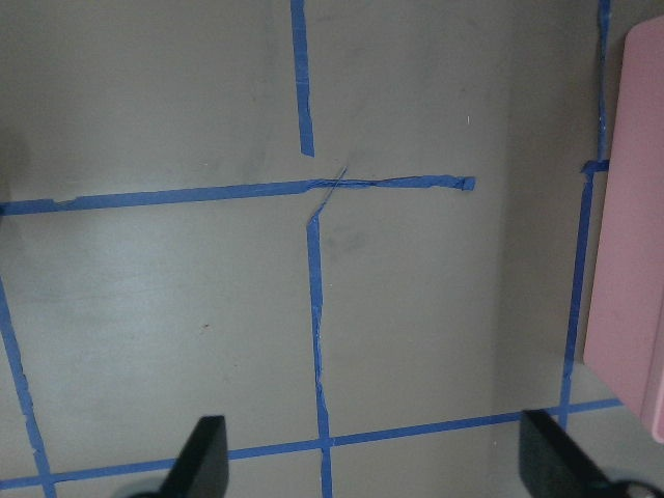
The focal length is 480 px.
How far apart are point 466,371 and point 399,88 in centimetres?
25.6

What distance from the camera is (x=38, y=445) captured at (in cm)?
40.3

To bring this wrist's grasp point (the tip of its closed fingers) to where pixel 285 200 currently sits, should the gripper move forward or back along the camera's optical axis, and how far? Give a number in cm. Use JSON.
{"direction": "forward", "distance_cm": 21.4}

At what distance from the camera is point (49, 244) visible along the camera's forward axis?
359 mm

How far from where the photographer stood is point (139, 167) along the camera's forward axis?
0.35 metres

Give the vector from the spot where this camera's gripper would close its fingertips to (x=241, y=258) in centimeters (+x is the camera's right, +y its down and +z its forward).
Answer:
(-8.5, -5.1, 22.2)

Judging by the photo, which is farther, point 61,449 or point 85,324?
point 61,449

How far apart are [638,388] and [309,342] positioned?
0.26 metres

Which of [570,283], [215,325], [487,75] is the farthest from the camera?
[570,283]

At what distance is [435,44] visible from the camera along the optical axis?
35.7cm

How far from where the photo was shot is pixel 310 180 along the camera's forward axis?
372mm

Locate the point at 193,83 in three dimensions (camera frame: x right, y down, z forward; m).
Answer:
(-0.099, -0.119, 0.342)

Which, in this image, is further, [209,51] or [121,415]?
[121,415]

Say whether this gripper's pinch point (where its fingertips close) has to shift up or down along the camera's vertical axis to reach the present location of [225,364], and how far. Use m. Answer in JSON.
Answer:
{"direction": "down", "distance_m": 0.038}

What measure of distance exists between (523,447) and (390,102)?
28.0cm

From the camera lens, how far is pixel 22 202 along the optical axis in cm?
34.8

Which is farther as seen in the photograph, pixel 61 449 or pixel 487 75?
pixel 61 449

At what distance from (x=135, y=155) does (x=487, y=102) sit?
10.57 inches

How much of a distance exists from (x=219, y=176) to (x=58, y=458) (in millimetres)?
280

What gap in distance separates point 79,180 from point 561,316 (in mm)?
418

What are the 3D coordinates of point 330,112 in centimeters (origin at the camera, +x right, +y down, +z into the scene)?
(-0.2, -10.3, 36.0)

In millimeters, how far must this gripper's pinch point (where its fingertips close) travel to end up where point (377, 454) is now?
323

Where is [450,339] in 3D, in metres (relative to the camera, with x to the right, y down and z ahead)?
(0.105, 0.079, 0.429)

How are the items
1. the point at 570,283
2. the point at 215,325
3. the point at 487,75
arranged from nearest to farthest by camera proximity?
the point at 487,75 < the point at 215,325 < the point at 570,283

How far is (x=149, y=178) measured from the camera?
0.36 meters

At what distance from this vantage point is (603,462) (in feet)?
1.62

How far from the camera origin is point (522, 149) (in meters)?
0.39
